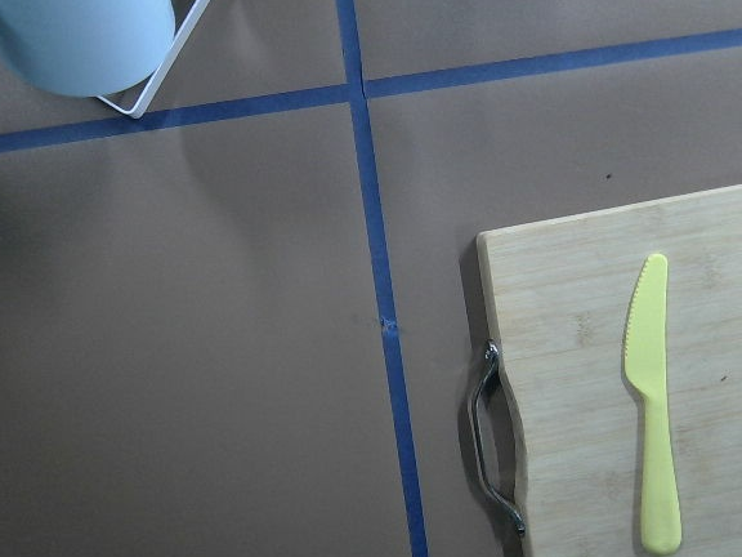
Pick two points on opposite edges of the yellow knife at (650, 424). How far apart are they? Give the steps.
Actual size ≈ 16.8 cm
Endpoints: (642, 266), (658, 555)
Apparent size = √((658 - 642)² + (555 - 266)²) = 289 px
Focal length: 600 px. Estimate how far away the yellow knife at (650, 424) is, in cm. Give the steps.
Distance = focal length × actual size / apparent size = 600 × 16.8 / 289 = 34.9 cm
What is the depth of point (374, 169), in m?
0.342
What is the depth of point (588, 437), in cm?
34.2
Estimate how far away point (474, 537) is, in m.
0.362
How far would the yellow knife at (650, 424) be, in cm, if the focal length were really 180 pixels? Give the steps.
Distance = focal length × actual size / apparent size = 180 × 16.8 / 289 = 10.5 cm
